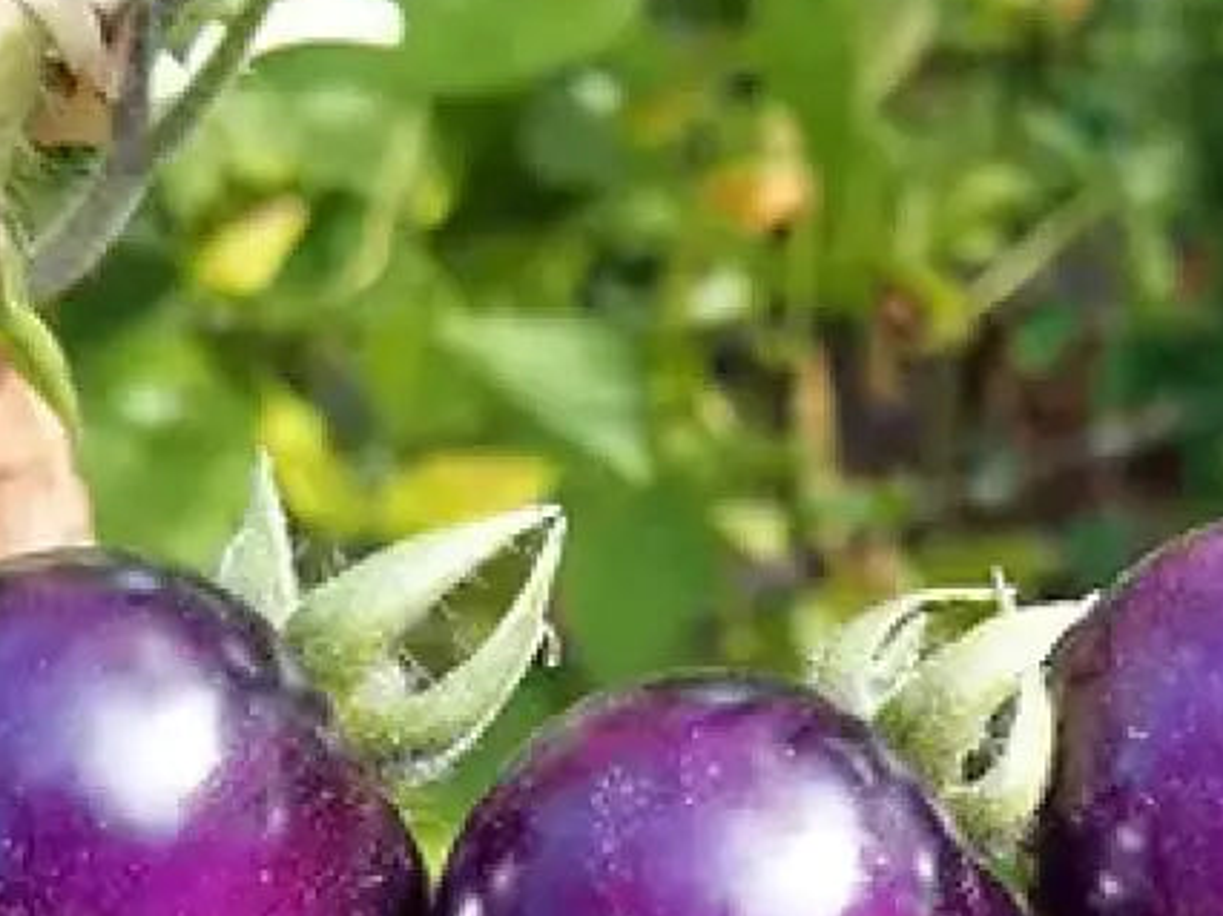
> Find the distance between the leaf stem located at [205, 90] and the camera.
19.5 cm.
